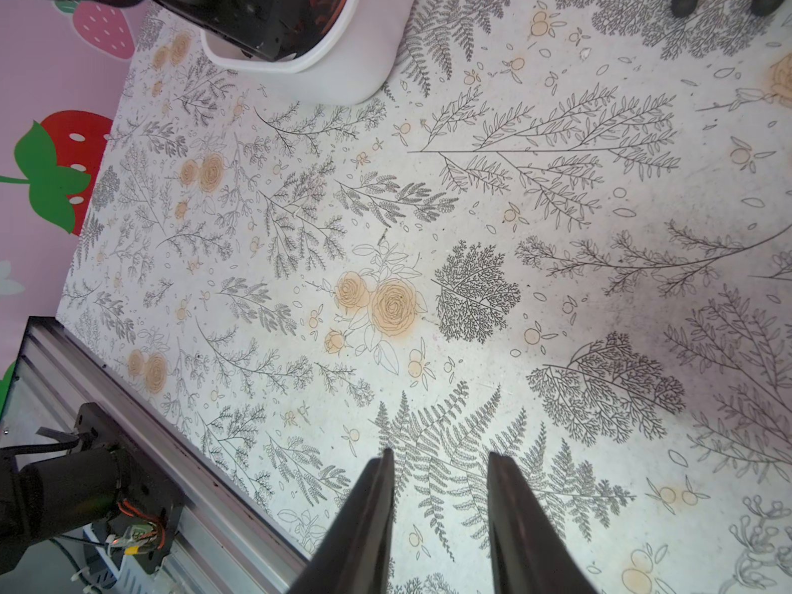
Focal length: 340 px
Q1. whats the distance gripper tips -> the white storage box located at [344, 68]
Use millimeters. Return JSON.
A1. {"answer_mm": 244}

